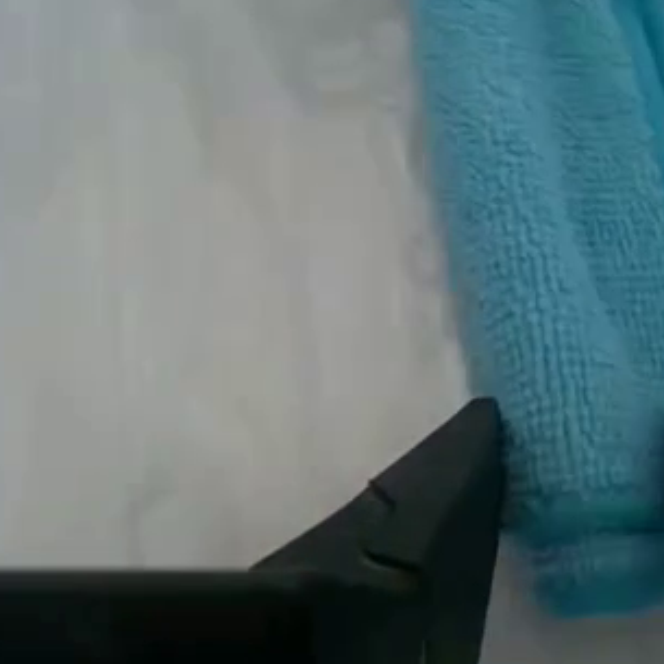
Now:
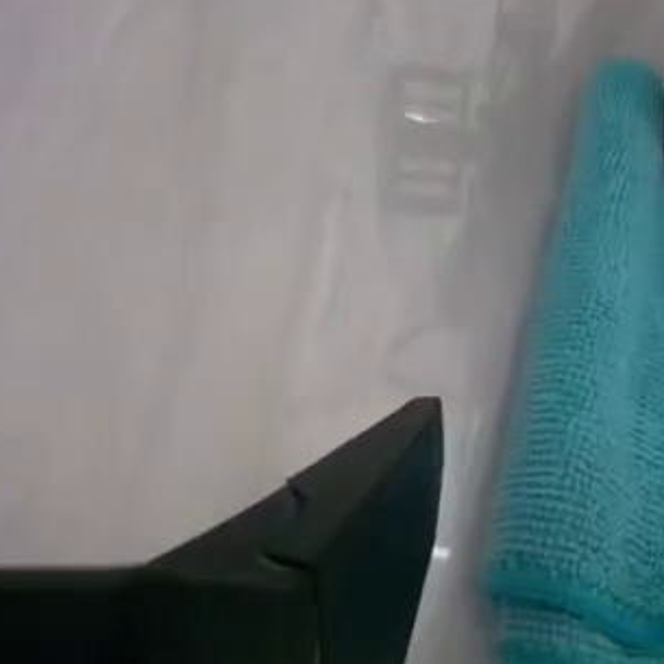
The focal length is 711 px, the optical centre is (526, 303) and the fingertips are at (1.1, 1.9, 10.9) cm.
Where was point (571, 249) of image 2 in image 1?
[444, 88]
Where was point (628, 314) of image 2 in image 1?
[537, 136]
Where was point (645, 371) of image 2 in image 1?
[582, 196]
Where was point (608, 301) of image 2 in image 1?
[507, 133]
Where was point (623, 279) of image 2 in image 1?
[516, 94]
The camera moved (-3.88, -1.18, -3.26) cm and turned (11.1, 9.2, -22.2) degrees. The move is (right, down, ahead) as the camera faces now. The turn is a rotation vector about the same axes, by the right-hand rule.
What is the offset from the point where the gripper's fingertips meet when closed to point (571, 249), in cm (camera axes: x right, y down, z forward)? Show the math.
Same point in image 1: (444, 88)
Lens distortion: small
Corrected for the turn = (444, 88) rotated by (-11.1, -9.2, 22.2) degrees = (395, 189)
Disparity in x = 395 - 571 = -176 px
Pixels from centre = 395 - 526 = -131 px
Depth = (focal length * move right - pixels from centre * move ahead) / disparity = (711 * (-3.88) - (-131) * (-3.26)) / (-176) = (-2758.68 - 427.06) / (-176) = -3185.74 / (-176) = 18.1 cm
Right of the camera = (x - centre x) * depth / focal length = (571 - 526) * 18.1 / 711 = 1.1 cm
Down from the camera = (y - centre y) * depth / focal length = (249 - 303) * 18.1 / 711 = -1.4 cm
Offset = (right, down, depth) - fingertips = (1.1, -1.4, 18.1) - (1.1, 1.9, 10.9) = (0.0, -3.3, 7.2) cm
Is that point where the fingertips would close? no
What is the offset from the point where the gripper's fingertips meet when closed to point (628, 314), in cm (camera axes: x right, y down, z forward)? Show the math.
Same point in image 1: (537, 136)
Lens distortion: small
Corrected for the turn = (537, 136) rotated by (-11.1, -9.2, 22.2) degrees = (461, 268)
Disparity in x = 461 - 628 = -167 px
Pixels from centre = 461 - 526 = -65 px
Depth = (focal length * move right - pixels from centre * move ahead) / disparity = (711 * (-3.88) - (-65) * (-3.26)) / (-167) = (-2758.68 - 211.9) / (-167) = -2970.58 / (-167) = 17.8 cm
Right of the camera = (x - centre x) * depth / focal length = (628 - 526) * 17.8 / 711 = 2.6 cm
Down from the camera = (y - centre y) * depth / focal length = (314 - 303) * 17.8 / 711 = 0.3 cm
Offset = (right, down, depth) - fingertips = (2.6, 0.3, 17.8) - (1.1, 1.9, 10.9) = (1.5, -1.6, 6.9) cm
Is that point where the fingertips would close? no
